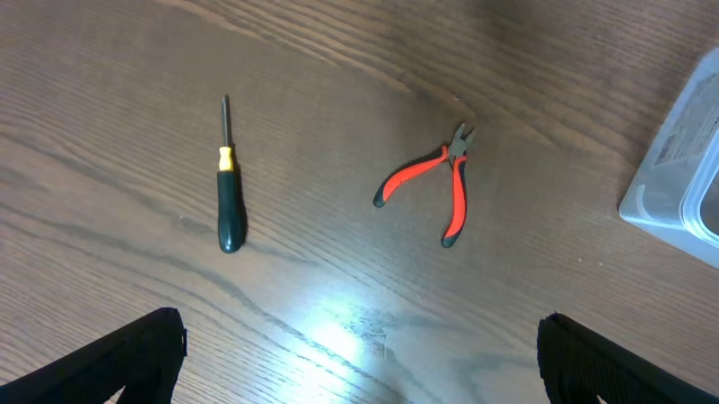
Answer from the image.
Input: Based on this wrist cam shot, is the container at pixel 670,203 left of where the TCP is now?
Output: no
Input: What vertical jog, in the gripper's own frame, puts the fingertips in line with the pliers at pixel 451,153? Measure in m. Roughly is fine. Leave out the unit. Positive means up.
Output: -0.03
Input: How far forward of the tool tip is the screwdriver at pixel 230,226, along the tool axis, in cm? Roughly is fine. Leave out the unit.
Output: 22
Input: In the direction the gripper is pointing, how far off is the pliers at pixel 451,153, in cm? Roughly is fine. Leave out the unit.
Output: 24
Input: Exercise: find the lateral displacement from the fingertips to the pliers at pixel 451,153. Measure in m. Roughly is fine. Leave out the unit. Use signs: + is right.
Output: 0.08
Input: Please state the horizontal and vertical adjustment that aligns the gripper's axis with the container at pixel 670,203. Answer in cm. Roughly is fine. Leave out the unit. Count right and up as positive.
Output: (21, -4)
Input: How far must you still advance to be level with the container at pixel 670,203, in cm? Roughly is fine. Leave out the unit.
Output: 15
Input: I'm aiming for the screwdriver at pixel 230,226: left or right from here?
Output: left
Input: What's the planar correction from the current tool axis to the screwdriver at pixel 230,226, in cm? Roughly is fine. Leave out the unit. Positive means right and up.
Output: (-12, -9)
